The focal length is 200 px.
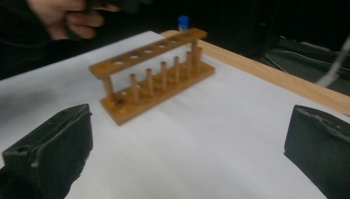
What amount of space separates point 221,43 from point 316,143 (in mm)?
1663

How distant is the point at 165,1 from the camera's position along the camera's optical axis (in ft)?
4.737

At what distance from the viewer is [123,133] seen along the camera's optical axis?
31.2 centimetres

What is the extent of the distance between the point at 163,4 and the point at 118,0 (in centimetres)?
133.5

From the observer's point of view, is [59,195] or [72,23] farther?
[72,23]

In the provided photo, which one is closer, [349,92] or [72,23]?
[72,23]

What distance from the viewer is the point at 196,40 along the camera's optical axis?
420 mm

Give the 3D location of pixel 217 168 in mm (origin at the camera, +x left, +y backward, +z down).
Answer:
(-57, -265, 91)

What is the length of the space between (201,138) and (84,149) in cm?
23.9

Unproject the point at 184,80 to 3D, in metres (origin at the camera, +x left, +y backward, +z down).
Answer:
(-0.020, -0.399, -0.038)

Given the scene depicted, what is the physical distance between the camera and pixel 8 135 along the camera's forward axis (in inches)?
12.13

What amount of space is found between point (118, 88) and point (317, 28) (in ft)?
6.823

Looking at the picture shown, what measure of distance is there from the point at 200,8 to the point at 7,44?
1.507m

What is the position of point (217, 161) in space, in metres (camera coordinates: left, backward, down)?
(-0.059, -0.274, 0.084)

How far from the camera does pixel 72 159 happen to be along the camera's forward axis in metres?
0.073

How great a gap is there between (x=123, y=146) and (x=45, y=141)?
0.243 meters

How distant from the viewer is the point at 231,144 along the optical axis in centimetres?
29.5

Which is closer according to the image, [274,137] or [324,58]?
[274,137]

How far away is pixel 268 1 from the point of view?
148.0 cm

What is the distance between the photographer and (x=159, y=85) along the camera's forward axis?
384mm

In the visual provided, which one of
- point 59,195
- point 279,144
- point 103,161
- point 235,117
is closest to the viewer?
point 59,195

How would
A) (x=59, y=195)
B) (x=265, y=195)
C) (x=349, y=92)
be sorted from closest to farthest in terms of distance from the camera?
(x=59, y=195)
(x=265, y=195)
(x=349, y=92)

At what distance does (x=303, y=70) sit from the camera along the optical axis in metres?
1.628
